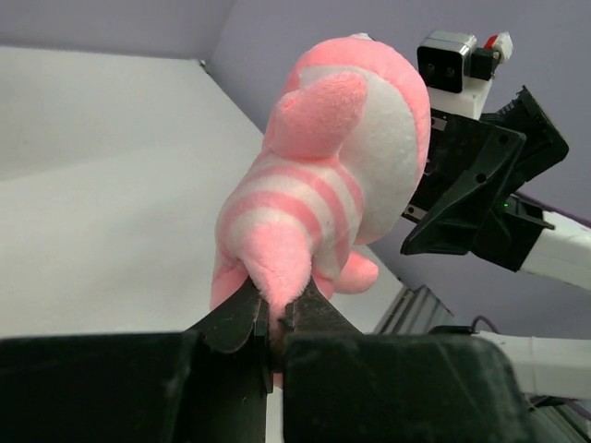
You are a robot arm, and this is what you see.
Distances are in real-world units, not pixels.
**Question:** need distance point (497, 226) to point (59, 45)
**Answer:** approx. 71.8 centimetres

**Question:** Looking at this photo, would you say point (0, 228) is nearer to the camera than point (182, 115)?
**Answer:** yes

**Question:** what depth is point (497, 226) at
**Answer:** approx. 34.3 centimetres

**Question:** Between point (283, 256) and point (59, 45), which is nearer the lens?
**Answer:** point (283, 256)

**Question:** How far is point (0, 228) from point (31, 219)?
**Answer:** approx. 3.0 centimetres

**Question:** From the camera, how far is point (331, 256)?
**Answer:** approx. 15.5 centimetres

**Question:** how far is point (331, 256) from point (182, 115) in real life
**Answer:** approx. 62.1 centimetres

